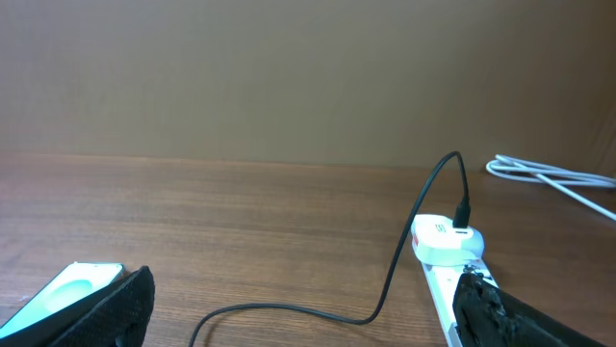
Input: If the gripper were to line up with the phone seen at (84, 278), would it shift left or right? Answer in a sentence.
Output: The lateral correction needed for the phone seen at (84, 278) is to the left.
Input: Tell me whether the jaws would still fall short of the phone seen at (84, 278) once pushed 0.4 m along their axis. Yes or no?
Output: no
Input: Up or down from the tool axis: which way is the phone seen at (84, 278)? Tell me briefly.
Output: It's down in the gripper's frame.
